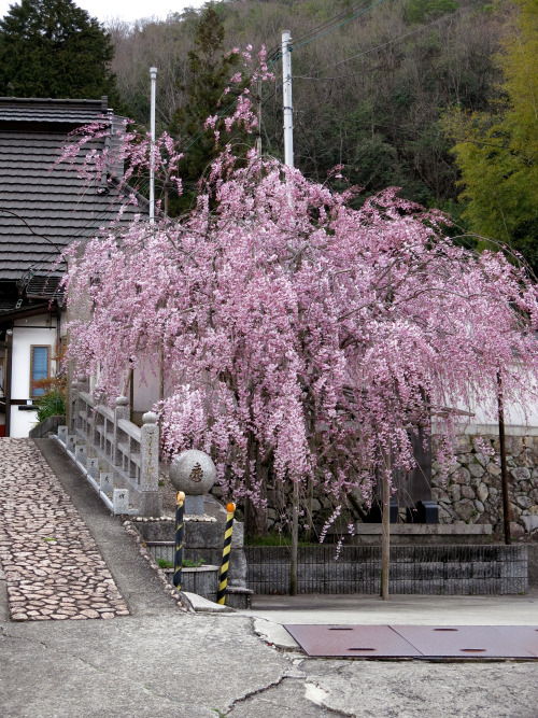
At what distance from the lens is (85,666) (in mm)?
5324

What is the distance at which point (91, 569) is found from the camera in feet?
25.4

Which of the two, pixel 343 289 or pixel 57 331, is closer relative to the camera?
pixel 343 289

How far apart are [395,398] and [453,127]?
22.1 m

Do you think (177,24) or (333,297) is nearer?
(333,297)

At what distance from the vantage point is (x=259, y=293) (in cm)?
939

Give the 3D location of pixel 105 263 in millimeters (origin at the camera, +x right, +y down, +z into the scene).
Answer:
(-2209, -1298, 11523)

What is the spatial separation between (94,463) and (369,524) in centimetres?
404

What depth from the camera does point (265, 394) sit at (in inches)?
411

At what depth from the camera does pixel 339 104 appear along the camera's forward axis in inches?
1492

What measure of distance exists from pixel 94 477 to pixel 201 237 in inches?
137

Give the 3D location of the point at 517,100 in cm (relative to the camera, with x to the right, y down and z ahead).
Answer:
(729, -759, 2498)

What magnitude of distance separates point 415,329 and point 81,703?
18.4 ft

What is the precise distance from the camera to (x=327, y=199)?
1153cm

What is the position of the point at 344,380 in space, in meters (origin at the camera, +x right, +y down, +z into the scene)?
(0.93, 0.26, 10.41)

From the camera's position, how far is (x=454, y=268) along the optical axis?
10.9 meters

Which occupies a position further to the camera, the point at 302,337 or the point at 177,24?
the point at 177,24

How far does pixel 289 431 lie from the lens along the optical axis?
29.6 feet

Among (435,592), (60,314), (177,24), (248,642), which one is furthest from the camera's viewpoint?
(177,24)

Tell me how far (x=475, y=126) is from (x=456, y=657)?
2850cm

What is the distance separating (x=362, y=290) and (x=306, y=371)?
1233mm

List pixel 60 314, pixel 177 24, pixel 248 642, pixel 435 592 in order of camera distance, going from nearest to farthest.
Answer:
1. pixel 248 642
2. pixel 435 592
3. pixel 60 314
4. pixel 177 24

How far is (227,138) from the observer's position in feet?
79.6
